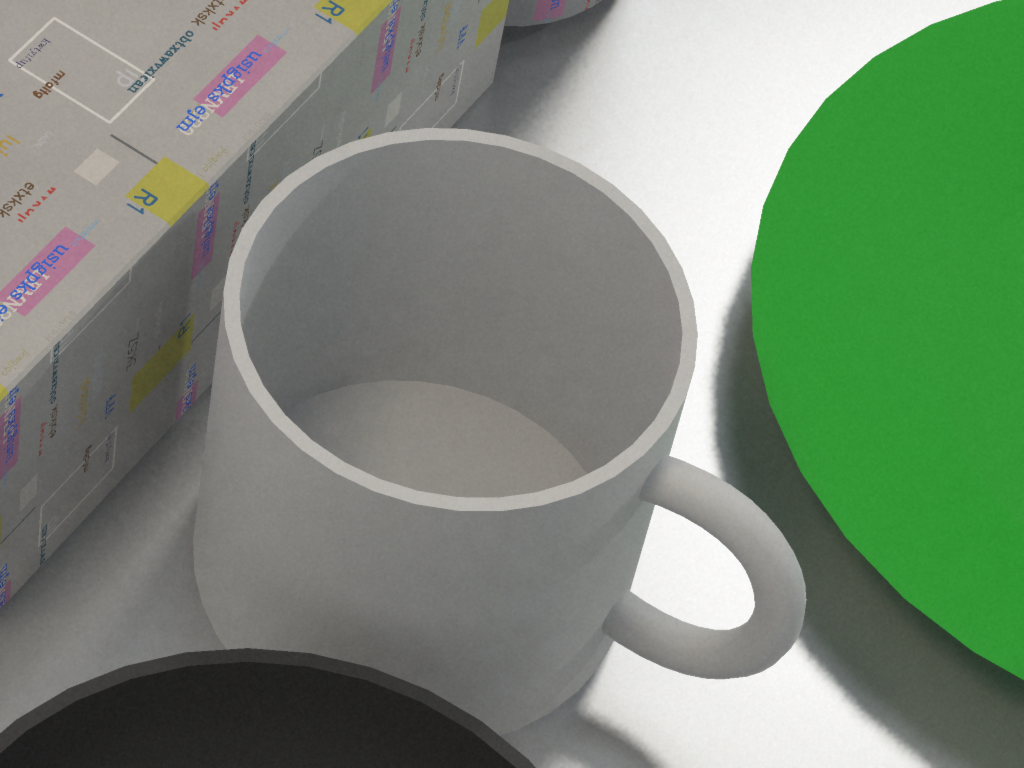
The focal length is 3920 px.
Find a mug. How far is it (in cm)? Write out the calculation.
Position in the image: (463, 386)
Edge pixels: (393, 132), (533, 721)
Apparent size = √((533 - 393)² + (721 - 132)²) = 605 px
Actual size ≈ 12.2 cm
Distance from the camera = focal length × actual size / apparent size = 3920 × 12.2 / 605 = 79.0 cm
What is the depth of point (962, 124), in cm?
88.4
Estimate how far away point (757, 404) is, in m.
0.85
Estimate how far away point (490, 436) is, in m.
0.83
